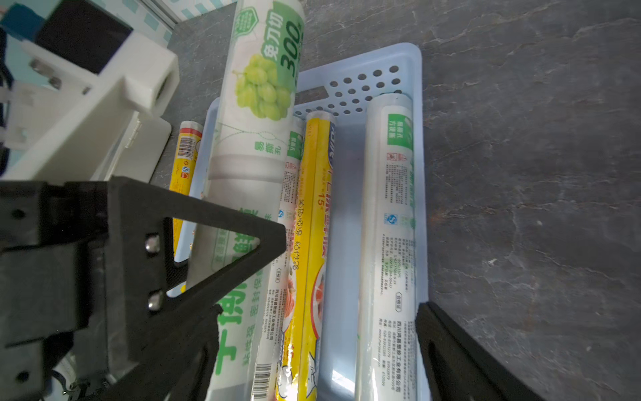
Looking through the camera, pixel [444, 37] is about 26.9 centimeters away.
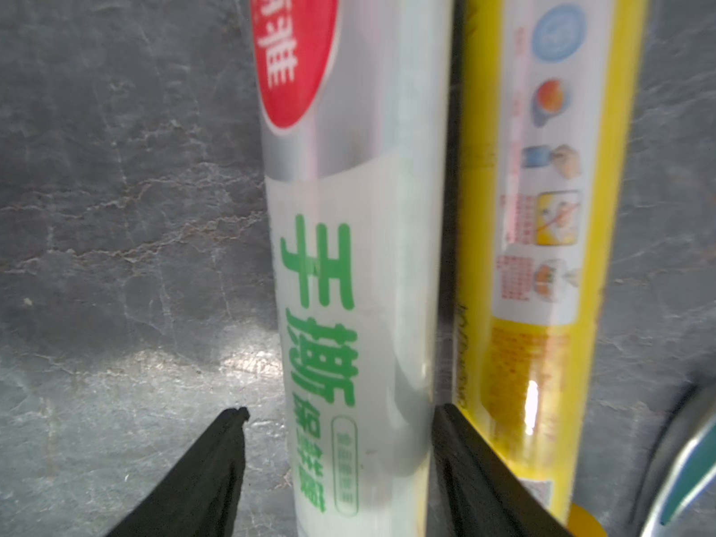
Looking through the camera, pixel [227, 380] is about 12.6 centimeters away.
